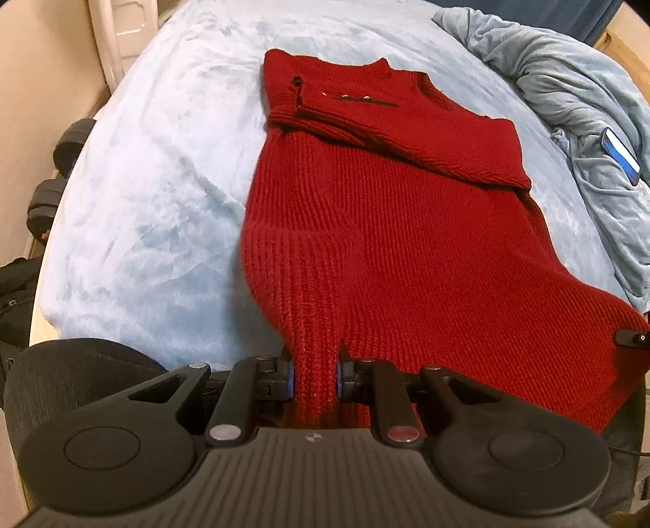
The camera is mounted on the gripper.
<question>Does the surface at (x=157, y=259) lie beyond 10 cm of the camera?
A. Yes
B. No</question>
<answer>A. Yes</answer>
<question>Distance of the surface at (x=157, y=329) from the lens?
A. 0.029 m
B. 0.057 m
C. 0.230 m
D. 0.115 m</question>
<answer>C. 0.230 m</answer>
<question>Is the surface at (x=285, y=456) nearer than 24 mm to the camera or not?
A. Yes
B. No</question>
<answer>B. No</answer>
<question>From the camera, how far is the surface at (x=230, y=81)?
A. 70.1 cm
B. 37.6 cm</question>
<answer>B. 37.6 cm</answer>
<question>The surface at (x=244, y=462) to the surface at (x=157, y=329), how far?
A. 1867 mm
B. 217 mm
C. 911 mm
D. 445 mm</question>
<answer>B. 217 mm</answer>
